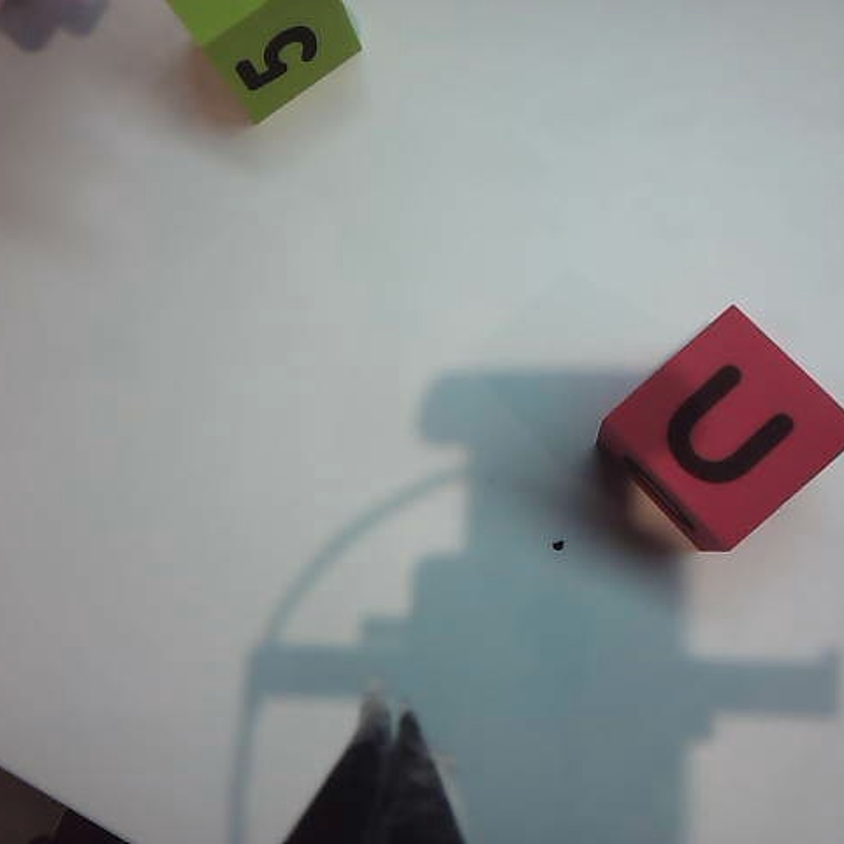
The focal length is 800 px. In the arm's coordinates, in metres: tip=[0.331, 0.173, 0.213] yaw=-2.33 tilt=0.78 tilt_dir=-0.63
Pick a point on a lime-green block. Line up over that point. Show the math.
Lime-green block: at (266, 43)
Going straight down, the gripper lands at: (509, 645)
Gap right in the picture: about -0.084 m
Gap up in the picture: about 0.204 m
Picture right, in the arm's axes = (cos(yaw), sin(yaw)) = (cos(-2.33), sin(-2.33)) = (-0.688, -0.725)
Picture up, in the arm's axes = (-sin(yaw), cos(yaw)) = (0.725, -0.688)
Move = gap right * picture right + gap up * picture up = -0.084 * (-0.688, -0.725) + 0.204 * (0.725, -0.688) = (0.206, -0.079) m
New position = tip + move = (0.331, 0.173) + (0.206, -0.079) = (0.537, 0.094) m
Length of the move = sqrt(0.206^2 + (-0.079)^2) = 0.221 m
Lined up to begin with (within 0.02 m)? 0.221 >= 0.02, so no
